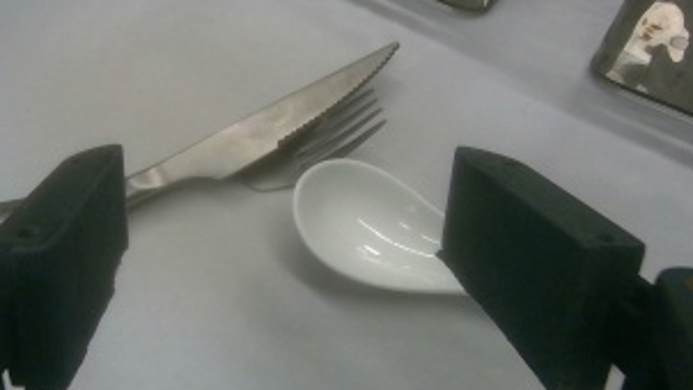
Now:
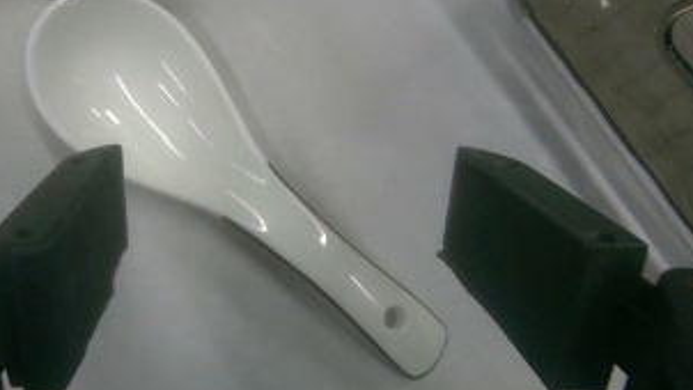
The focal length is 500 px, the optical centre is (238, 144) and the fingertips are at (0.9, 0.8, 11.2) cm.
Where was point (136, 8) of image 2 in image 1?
[350, 168]
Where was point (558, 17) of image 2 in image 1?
[644, 79]
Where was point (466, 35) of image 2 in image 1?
[580, 116]
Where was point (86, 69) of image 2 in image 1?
[336, 219]
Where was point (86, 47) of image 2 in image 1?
[330, 203]
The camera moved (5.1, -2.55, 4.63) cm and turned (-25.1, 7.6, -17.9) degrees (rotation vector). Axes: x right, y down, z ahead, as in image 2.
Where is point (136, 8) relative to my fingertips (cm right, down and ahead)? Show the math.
Same point in image 1: (350, 168)
Lens distortion: small
Corrected for the turn = (350, 168) rotated by (25.1, -7.6, 17.9) degrees = (309, -30)
Disparity in x = 309 − 136 = 173 px
Pixels from centre = 309 − 238 = 71 px
Depth = (focal length × move right − pixels from centre × move ahead) ÷ disparity = (500 × 5.1 − 71 × 4.63) ÷ 173 = (2550 − 328.73) ÷ 173 = 2221.27 ÷ 173 = 12.8 cm
Right of the camera = (x − centre x) × depth ÷ focal length = (136 − 238) × 12.8 ÷ 500 = -2.6 cm
Down from the camera = (y − centre y) × depth ÷ focal length = (8 − 144) × 12.8 ÷ 500 = -3.5 cm
From the fingertips = (right, down, depth) − fingertips = (-2.6, -3.5, 12.8) − (0.9, 0.8, 11.2) = (-3.5, -4.3, 1.6) cm
Between the fingers? no
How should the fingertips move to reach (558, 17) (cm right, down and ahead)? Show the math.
Same point in image 1: (644, 79)
Lens distortion: small
Corrected for the turn = (644, 79) rotated by (25.1, -7.6, 17.9) degrees = (612, -21)
Disparity in x = 612 − 558 = 54 px
Pixels from centre = 612 − 238 = 374 px
Depth = (focal length × move right − pixels from centre × move ahead) ÷ disparity = (500 × 5.1 − 374 × 4.63) ÷ 54 = (2550 − 1731.62) ÷ 54 = 818.38 ÷ 54 = 15.2 cm
Right of the camera = (x − centre x) × depth ÷ focal length = (558 − 238) × 15.2 ÷ 500 = 9.7 cm
Down from the camera = (y − centre y) × depth ÷ focal length = (17 − 144) × 15.2 ÷ 500 = -3.9 cm
From the fingertips = (right, down, depth) − fingertips = (9.7, -3.9, 15.2) − (0.9, 0.8, 11.2) = (8.8, -4.7, 4.0) cm
Between the fingers? no
